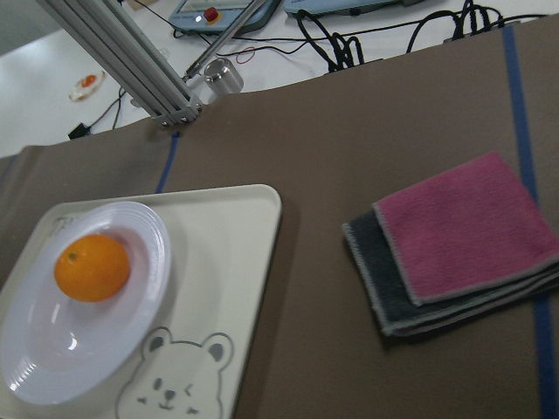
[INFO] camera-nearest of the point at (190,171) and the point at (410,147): the point at (410,147)
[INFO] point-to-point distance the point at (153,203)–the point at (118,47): 7.2 inches
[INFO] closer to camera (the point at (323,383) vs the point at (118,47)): the point at (323,383)
